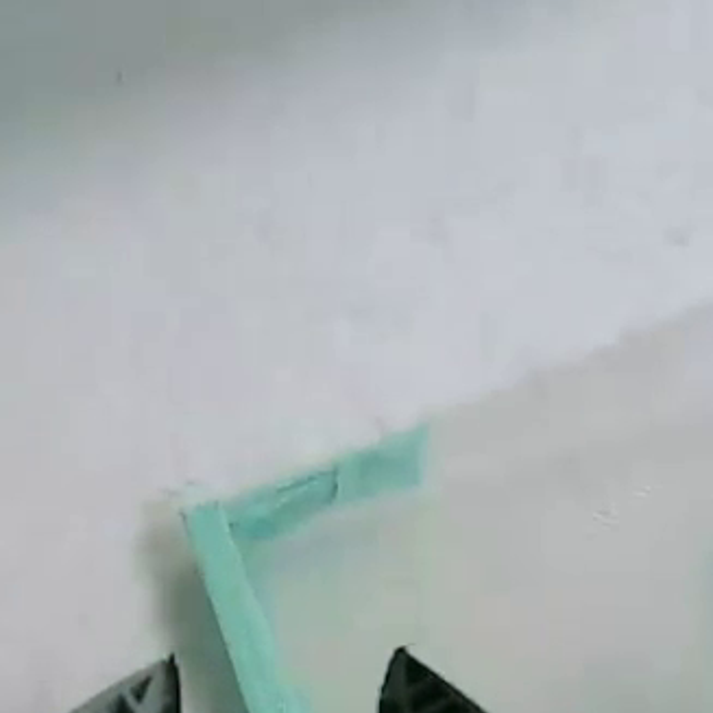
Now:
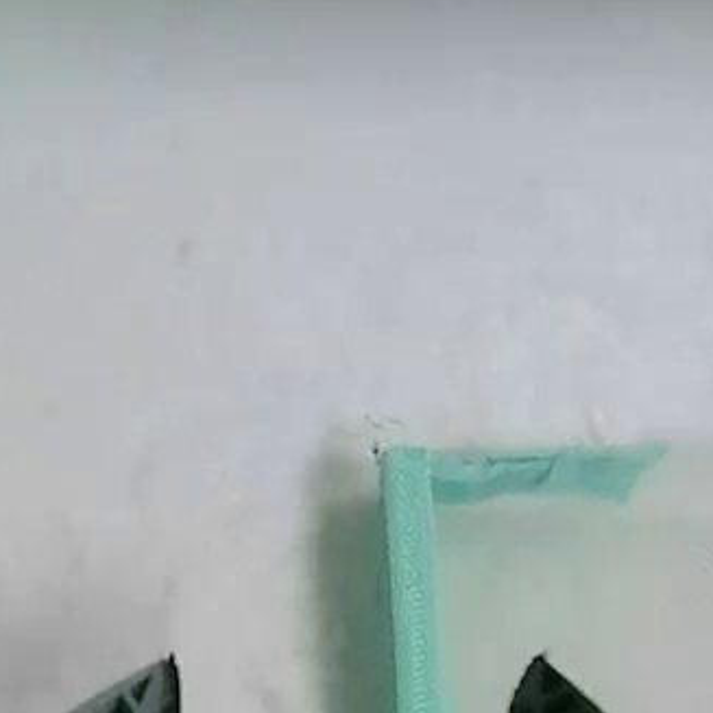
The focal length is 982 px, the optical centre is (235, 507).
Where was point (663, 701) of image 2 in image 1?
[497, 647]
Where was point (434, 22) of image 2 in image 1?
[133, 129]
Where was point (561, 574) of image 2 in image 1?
[378, 567]
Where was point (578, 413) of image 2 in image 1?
[352, 421]
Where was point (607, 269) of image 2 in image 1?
[339, 289]
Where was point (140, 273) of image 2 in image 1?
out of view
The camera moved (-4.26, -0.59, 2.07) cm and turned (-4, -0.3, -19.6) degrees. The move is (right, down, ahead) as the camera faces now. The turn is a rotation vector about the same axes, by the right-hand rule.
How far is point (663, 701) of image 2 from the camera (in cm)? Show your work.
In image 1: (497, 647)
Lens distortion: small
Corrected for the turn = (497, 647) rotated by (4, 0.3, 19.6) degrees = (450, 659)
Shift in x = 450 - 663 = -213 px
Pixels from centre = 450 - 235 = 215 px
Depth = (focal length · move right - pixels from centre · move ahead) / shift = (982 · (-4.26) - 215 · 2.07) / (-213) = (-4183.32 - 445.05) / (-213) = -4628.37 / (-213) = 21.7 cm
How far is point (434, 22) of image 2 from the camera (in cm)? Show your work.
In image 1: (133, 129)
Lens distortion: small
Corrected for the turn = (133, 129) rotated by (4, 0.3, 19.6) degrees = (284, 37)
Shift in x = 284 - 434 = -150 px
Pixels from centre = 284 - 235 = 49 px
Depth = (focal length · move right - pixels from centre · move ahead) / shift = (982 · (-4.26) - 49 · 2.07) / (-150) = (-4183.32 - 101.43) / (-150) = -4284.75 / (-150) = 28.6 cm
